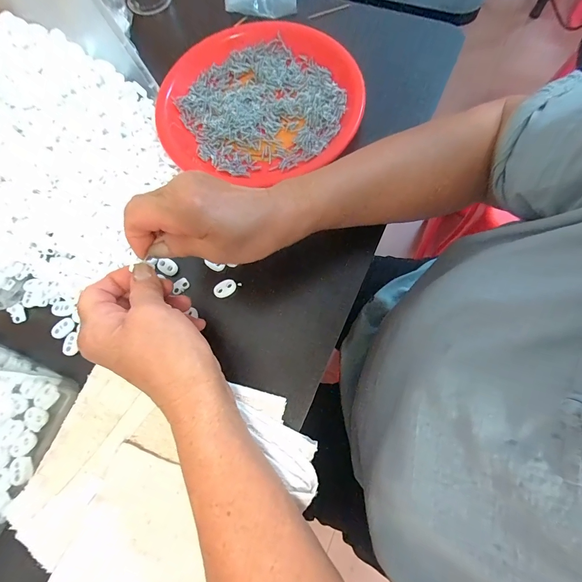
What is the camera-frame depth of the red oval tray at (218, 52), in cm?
35.5
